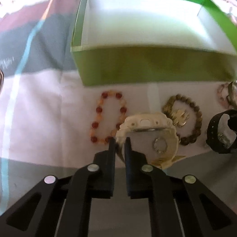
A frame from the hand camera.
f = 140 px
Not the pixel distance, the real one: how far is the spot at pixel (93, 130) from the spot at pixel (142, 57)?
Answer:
My estimate is 9.7cm.
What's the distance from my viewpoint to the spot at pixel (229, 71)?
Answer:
15.8cm from the camera.
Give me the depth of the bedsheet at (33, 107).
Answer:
About 16.5cm from the camera.
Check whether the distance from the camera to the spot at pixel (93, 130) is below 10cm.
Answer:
no
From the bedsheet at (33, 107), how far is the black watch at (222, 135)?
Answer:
They're about 24.6cm apart.
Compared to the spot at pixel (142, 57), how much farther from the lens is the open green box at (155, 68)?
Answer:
Estimated 2.1cm.
